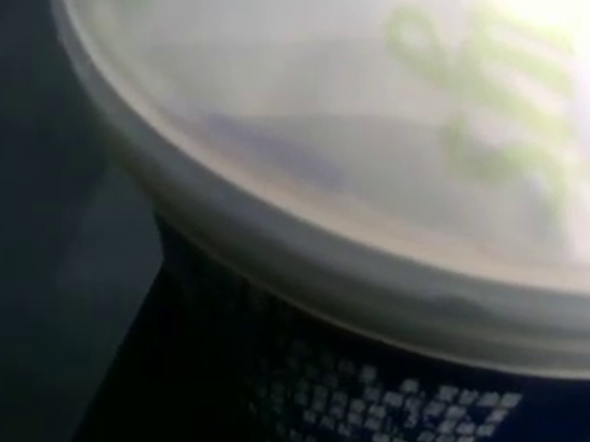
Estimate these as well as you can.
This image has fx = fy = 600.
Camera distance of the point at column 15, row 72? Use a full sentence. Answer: In camera coordinates, the point at column 15, row 72 has a depth of 0.308 metres.
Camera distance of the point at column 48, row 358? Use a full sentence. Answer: In camera coordinates, the point at column 48, row 358 has a depth of 0.228 metres.
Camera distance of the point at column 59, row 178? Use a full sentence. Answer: In camera coordinates, the point at column 59, row 178 has a depth of 0.273 metres.
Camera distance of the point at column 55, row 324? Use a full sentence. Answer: In camera coordinates, the point at column 55, row 324 has a depth of 0.235 metres.
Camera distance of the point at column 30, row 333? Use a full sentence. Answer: In camera coordinates, the point at column 30, row 333 has a depth of 0.233 metres.
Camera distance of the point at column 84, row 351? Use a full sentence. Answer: In camera coordinates, the point at column 84, row 351 has a depth of 0.230 metres.
